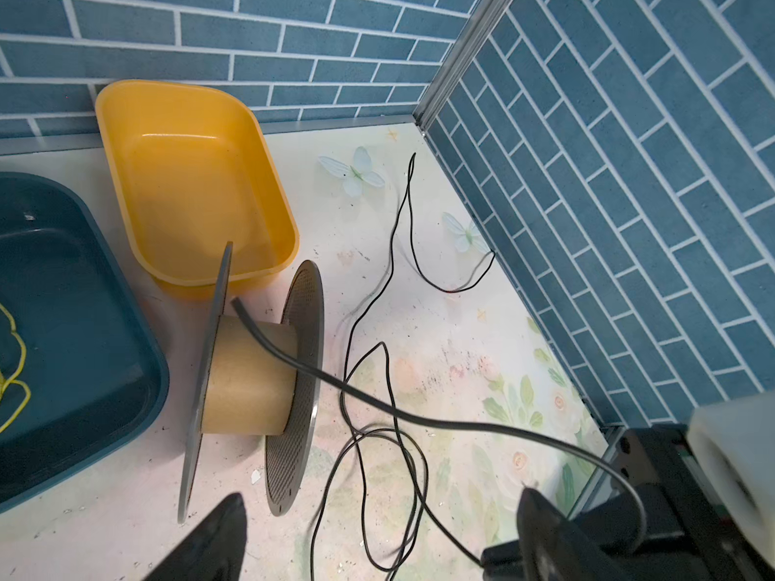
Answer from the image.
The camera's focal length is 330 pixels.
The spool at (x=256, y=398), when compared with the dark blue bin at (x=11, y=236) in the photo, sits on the right.
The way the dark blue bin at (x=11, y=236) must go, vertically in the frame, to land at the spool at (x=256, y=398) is down.
